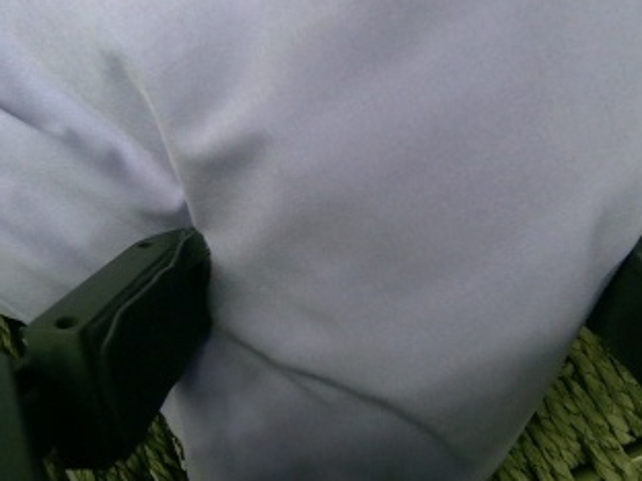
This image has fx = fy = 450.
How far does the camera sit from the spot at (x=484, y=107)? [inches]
It's about 3 in away.
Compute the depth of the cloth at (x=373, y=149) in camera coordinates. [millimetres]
The cloth at (x=373, y=149) sits about 86 mm away.
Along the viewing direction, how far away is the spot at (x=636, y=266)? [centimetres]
It's 7 cm away.
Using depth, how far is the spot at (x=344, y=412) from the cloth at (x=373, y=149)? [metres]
0.05 m or so.
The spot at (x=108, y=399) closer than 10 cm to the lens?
Yes.
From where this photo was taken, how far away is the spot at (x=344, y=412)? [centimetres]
I'd say 9 cm.
